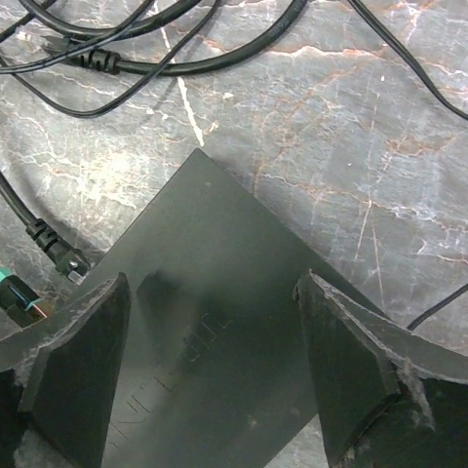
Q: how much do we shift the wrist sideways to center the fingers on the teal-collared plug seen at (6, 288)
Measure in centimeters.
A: 8.8 to the left
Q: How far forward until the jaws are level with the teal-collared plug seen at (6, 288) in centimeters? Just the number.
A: 1.3
